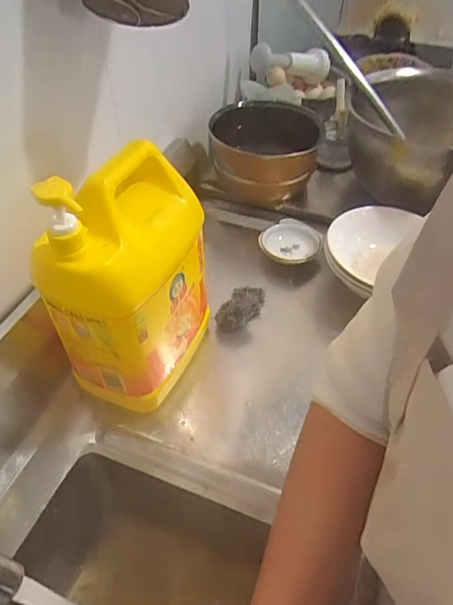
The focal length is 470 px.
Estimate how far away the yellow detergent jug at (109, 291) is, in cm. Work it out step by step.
Edge pixels: (135, 140), (135, 412)
Real size ≈ 31.1 cm
Apparent size = 412 - 140 = 272 px
Depth = focal length * real size / apparent size = 470 * 31.1 / 272 = 53.7 cm
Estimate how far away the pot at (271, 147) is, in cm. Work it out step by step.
Edge pixels: (208, 143), (320, 143)
Real size ≈ 20.2 cm
Apparent size = 320 - 208 = 112 px
Depth = focal length * real size / apparent size = 470 * 20.2 / 112 = 84.8 cm
